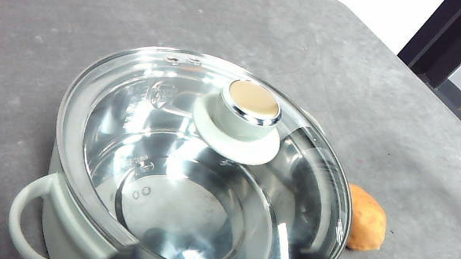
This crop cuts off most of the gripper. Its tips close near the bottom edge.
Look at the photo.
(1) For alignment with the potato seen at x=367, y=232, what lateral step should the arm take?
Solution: right 192 millimeters
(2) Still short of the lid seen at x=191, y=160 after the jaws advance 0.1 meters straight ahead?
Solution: yep
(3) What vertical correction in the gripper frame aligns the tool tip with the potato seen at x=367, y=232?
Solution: down 149 millimeters
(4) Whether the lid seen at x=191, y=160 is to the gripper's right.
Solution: nope
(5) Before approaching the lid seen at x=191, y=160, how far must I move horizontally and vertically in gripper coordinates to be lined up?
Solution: left 27 millimeters, down 43 millimeters
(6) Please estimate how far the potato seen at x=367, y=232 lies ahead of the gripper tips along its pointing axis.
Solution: 286 millimeters
